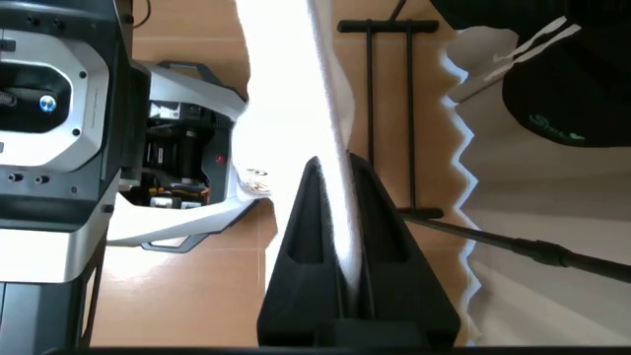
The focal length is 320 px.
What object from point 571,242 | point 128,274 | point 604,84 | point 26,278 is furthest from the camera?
point 128,274

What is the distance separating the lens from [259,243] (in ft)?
4.076

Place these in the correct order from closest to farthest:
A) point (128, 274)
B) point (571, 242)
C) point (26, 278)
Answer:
point (26, 278) → point (571, 242) → point (128, 274)

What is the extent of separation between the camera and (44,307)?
306 mm

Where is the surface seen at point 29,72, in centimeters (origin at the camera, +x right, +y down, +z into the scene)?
(-29.0, -10.6, 31.8)

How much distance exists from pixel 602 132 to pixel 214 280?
1.240m

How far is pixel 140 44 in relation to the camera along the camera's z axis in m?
1.199

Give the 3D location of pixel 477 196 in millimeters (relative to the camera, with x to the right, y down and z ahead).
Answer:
(626, 75, 1200)

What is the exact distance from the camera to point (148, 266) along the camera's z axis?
47.96 inches

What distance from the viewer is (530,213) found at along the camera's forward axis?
895 mm

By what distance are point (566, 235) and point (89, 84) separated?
0.988m

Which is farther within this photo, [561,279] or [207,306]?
[207,306]

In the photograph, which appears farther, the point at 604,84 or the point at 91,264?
the point at 604,84

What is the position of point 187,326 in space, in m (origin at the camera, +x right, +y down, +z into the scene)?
(-0.490, 0.585, 1.224)

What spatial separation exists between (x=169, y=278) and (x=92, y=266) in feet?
3.268

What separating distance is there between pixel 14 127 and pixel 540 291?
111.6cm

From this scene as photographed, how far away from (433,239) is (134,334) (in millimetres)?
1233

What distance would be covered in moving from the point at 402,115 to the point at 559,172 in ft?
2.008

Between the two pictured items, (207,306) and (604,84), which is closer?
(604,84)

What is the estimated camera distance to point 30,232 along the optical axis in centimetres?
30.5

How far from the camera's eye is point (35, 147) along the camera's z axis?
314mm

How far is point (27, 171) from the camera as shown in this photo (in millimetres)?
322

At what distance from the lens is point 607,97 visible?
1.661ft
